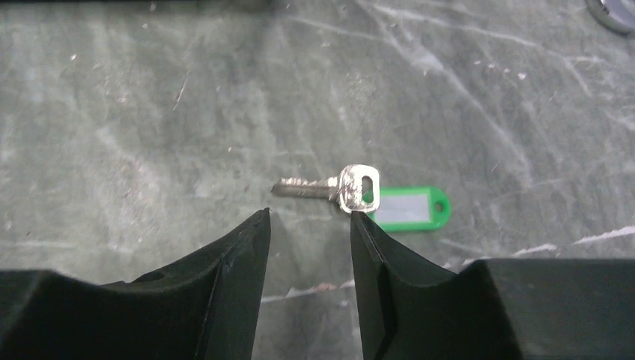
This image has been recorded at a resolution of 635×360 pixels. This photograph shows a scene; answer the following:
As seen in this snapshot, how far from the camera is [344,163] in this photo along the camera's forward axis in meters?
0.17

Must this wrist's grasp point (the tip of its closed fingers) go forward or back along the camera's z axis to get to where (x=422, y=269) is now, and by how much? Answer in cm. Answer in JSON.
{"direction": "back", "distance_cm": 7.2}

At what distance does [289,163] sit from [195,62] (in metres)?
0.07

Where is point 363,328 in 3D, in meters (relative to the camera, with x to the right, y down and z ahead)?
(0.013, 0.049, 0.105)

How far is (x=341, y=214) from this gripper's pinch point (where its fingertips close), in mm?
19

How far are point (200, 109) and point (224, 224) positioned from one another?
2.26 inches

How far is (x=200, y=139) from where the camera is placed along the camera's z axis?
0.510 feet

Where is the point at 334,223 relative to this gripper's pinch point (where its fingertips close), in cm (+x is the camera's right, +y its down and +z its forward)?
(1.1, 0.3, 1.0)

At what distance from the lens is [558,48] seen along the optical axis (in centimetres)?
20.2

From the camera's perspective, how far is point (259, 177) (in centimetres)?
15.7

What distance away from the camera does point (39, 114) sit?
0.477ft

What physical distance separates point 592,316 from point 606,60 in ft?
0.83

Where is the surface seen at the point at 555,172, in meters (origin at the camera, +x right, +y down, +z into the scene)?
(0.135, -0.003, 0.186)

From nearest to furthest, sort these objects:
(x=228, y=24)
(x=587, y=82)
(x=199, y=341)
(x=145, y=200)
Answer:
(x=199, y=341)
(x=145, y=200)
(x=228, y=24)
(x=587, y=82)

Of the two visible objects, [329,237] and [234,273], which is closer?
[234,273]

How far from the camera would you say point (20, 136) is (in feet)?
0.47

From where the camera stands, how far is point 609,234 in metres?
0.18

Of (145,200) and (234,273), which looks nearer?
(234,273)

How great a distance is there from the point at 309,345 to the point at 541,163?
16.1cm

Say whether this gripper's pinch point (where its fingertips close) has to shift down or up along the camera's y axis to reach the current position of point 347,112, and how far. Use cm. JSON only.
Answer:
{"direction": "up", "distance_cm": 5.3}

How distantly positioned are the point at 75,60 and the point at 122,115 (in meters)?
0.04

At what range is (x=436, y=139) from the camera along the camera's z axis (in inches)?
6.95

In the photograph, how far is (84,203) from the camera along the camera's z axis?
142 millimetres

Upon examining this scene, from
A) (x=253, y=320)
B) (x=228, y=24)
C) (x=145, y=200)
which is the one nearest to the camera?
(x=253, y=320)

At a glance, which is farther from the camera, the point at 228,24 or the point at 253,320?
the point at 228,24

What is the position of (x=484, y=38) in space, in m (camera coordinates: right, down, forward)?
(0.097, -0.084, 0.193)

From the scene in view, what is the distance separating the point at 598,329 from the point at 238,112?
0.15 metres
